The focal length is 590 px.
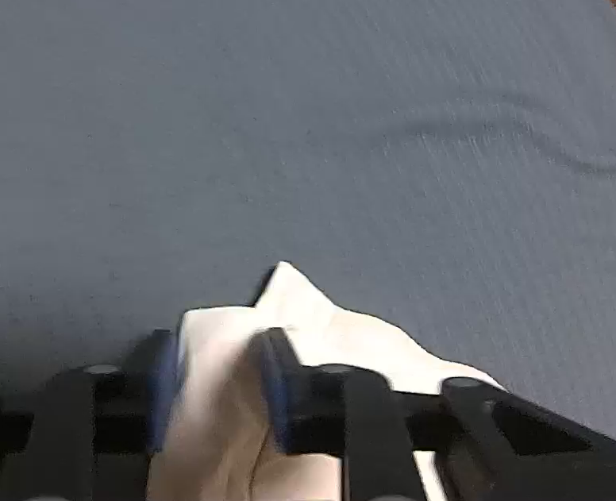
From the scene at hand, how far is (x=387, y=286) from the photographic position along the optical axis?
7.08 inches

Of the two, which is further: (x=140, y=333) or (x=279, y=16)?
(x=279, y=16)

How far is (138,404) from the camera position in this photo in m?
0.088

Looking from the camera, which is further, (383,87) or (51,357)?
(383,87)

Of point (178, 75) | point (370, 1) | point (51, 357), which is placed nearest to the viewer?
point (51, 357)

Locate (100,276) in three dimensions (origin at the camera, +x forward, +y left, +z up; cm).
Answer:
(15.0, 5.6, -0.8)

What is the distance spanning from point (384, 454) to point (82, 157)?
0.409ft

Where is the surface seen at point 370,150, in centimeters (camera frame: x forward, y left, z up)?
(19.2, -2.1, 3.3)

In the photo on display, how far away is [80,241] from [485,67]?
17.3cm

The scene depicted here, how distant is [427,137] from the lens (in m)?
0.203

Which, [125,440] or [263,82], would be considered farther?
[263,82]

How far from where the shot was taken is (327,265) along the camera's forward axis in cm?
17.4

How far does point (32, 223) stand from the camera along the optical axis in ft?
0.482

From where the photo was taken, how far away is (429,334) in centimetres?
18.0

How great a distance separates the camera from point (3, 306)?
0.453 ft

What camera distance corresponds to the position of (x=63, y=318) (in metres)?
0.143

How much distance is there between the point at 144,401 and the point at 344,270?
0.315ft

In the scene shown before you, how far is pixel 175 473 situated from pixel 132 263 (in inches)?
2.30

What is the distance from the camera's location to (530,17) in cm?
25.1

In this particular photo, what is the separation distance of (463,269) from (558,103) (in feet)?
0.338

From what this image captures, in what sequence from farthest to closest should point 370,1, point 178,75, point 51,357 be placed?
1. point 370,1
2. point 178,75
3. point 51,357

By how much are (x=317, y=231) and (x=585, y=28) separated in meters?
0.204

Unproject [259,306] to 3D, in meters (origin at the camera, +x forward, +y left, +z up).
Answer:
(0.160, 0.013, -0.016)
